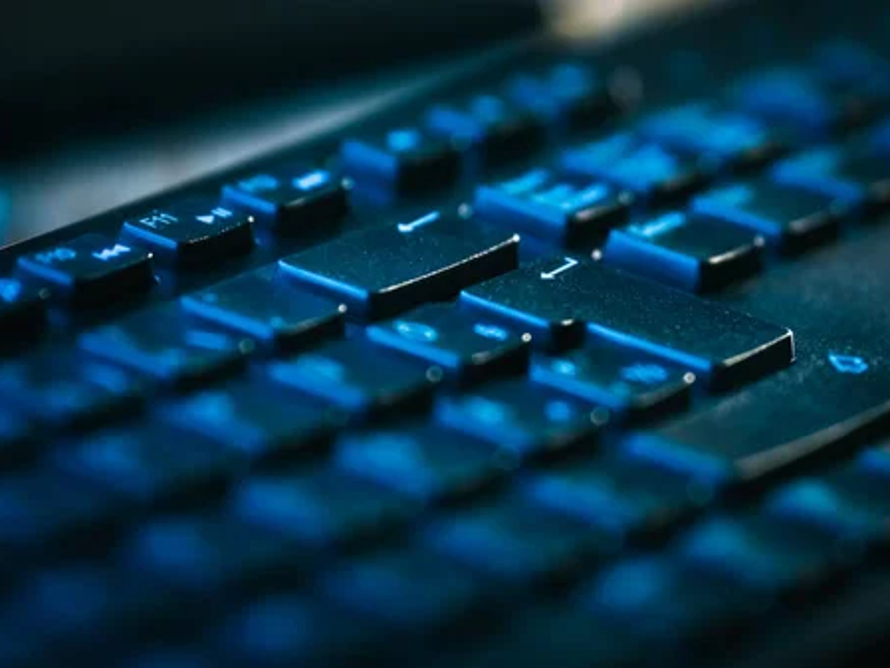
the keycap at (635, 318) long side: 3.4 cm
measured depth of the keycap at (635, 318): 25.5 cm
